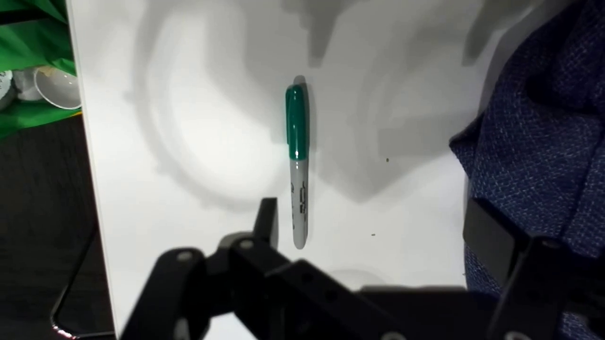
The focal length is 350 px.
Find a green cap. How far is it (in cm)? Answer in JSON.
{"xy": [295, 93], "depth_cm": 21.9}
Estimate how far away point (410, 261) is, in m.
0.31
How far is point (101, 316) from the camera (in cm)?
141.7
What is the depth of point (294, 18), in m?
0.21
